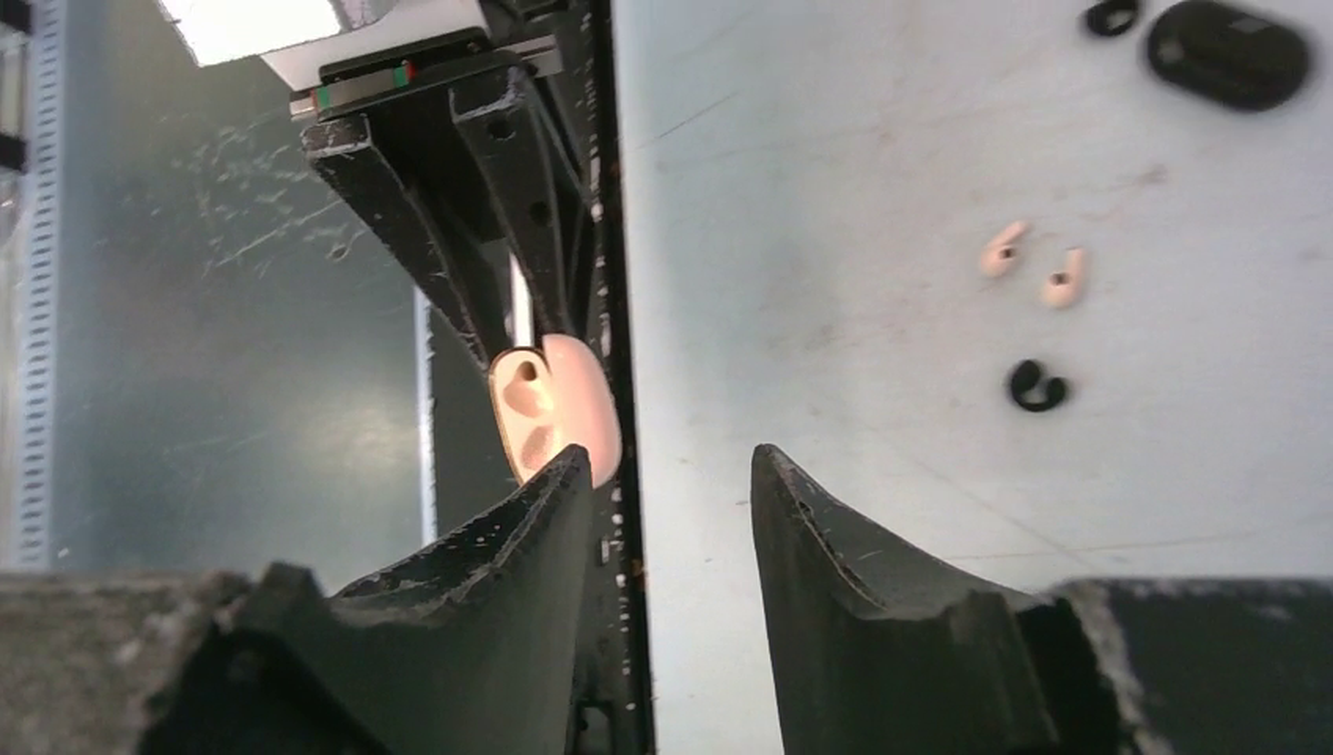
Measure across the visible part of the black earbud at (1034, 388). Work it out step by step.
Actual size: about 2.6 cm
Endpoints: (1011, 372), (1059, 405)
Apparent size = sqrt((1059 - 1011)^2 + (405 - 372)^2) = 58 px
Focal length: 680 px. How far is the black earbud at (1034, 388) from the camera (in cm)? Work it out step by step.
Distance = focal length * actual size / apparent size = 680 * 2.6 / 58 = 30.5 cm
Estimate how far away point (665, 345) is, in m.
0.381
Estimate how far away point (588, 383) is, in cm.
22.0
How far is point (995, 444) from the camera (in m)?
0.326
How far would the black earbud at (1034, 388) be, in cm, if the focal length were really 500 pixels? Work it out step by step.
Distance = focal length * actual size / apparent size = 500 * 2.6 / 58 = 22.4 cm
